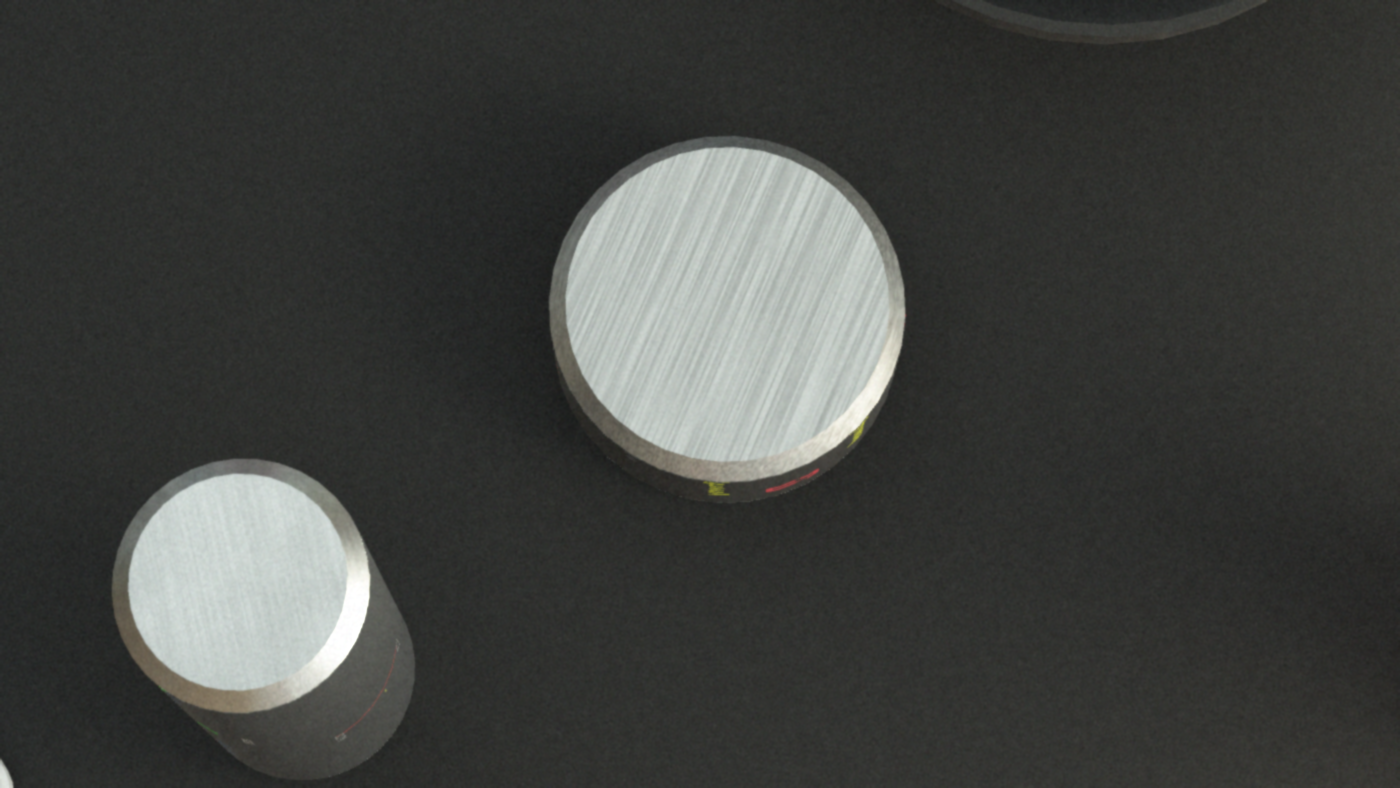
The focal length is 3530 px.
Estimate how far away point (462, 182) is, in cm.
88.1
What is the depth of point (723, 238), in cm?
84.2
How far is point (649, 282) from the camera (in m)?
0.839
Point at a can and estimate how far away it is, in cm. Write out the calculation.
Position in the image: (726, 318)
Edge pixels: (719, 137), (735, 501)
Apparent span = √((735 - 719)² + (501 - 137)²) = 364 px
True span ≈ 8.7 cm
Distance = focal length × true span / apparent span = 3530 × 8.7 / 364 = 84.4 cm
